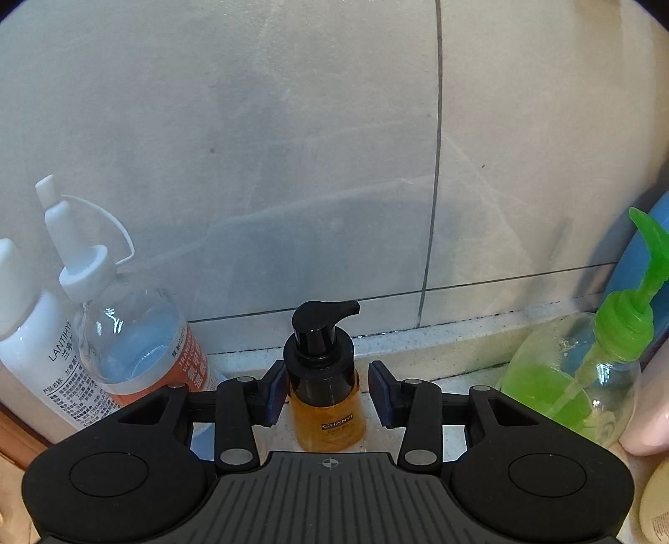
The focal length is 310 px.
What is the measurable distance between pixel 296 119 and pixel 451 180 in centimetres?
7.4

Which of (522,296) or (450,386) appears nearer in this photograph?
(522,296)

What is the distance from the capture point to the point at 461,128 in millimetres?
114

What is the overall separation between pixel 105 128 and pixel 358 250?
0.435 ft

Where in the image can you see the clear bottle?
(138, 343)

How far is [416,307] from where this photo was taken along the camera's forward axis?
183 millimetres

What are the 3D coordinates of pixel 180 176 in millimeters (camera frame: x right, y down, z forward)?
(-64, -49, 115)

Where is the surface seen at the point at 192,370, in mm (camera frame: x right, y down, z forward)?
(-57, 32, 117)

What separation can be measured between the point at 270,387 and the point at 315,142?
0.308 ft

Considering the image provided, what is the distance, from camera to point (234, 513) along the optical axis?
39 mm

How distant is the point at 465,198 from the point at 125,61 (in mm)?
163

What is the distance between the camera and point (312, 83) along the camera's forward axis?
98 mm

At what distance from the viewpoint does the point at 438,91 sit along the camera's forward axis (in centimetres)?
10.2

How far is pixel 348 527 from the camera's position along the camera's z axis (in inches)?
1.51

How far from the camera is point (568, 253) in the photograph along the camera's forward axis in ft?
0.550

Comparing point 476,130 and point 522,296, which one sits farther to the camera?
point 522,296

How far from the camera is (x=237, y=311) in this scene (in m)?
0.169

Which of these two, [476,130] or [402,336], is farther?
[402,336]

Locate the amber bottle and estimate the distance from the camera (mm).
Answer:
(325, 402), 127 mm
